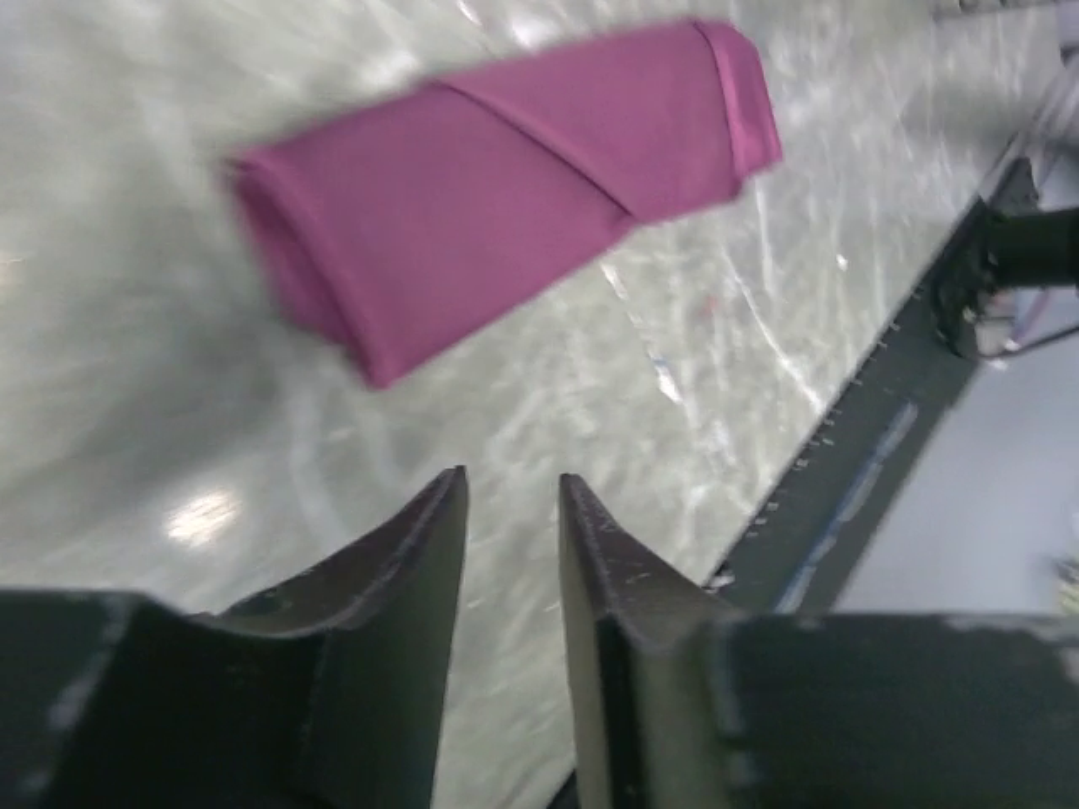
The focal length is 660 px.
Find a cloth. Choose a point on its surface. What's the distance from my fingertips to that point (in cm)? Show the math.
Where the fingertips would meet: pixel (510, 487), depth ~ 14.9 cm
Cloth: pixel (417, 214), depth ~ 22.7 cm
Forward = object depth - fingertip depth = 22.7 - 14.9 = 7.8 cm
Right of the fingertips ~ -3.5 cm
Down from the fingertips ~ -8.4 cm
Straight-line distance = sqrt(forward**2 + right**2 + down**2) = sqrt(7.8**2 + (-3.5)**2 + (-8.4)**2) = 12.0 cm
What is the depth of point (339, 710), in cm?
5.8
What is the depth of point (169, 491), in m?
0.21
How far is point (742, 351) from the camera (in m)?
0.38
